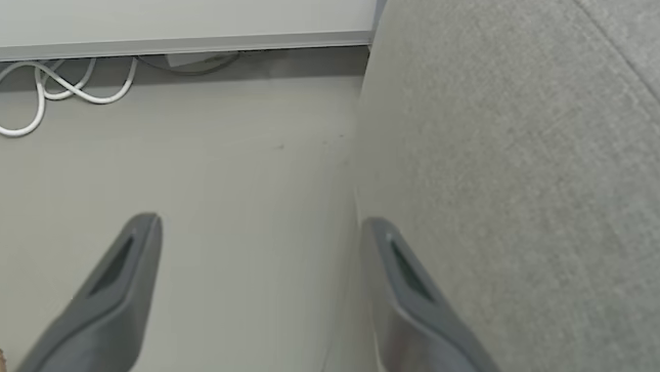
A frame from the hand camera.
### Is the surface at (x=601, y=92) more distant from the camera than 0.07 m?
Yes

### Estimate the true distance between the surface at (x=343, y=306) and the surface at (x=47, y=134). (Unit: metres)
Just about 0.426 m.

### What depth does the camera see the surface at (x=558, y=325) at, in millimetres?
Roughly 143 mm from the viewpoint.

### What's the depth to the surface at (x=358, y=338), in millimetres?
The camera is 454 mm from the surface at (x=358, y=338).

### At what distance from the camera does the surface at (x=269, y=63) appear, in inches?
28.7 in from the camera.

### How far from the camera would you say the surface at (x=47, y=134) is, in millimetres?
That's 594 mm.

